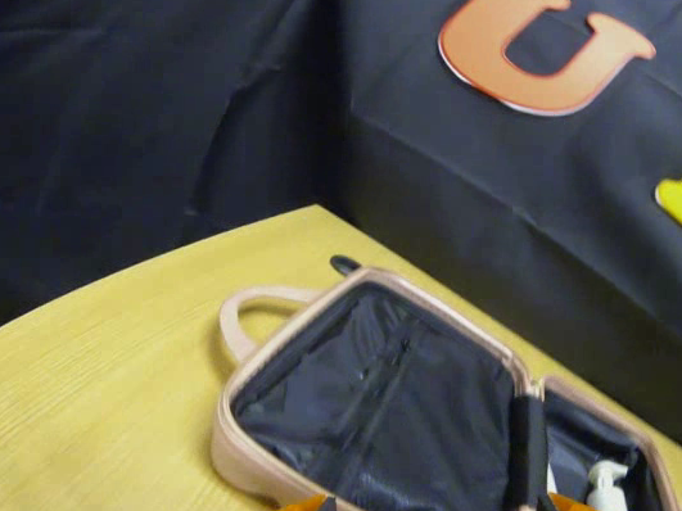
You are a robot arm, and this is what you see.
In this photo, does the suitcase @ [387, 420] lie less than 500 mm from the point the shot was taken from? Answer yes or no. Yes
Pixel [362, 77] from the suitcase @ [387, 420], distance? 562 mm
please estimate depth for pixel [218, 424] 184 mm
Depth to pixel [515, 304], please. 594 mm
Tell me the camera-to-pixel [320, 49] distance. 596 mm
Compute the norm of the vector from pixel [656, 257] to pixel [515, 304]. 247 mm
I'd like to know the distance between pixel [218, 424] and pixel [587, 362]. 617 mm
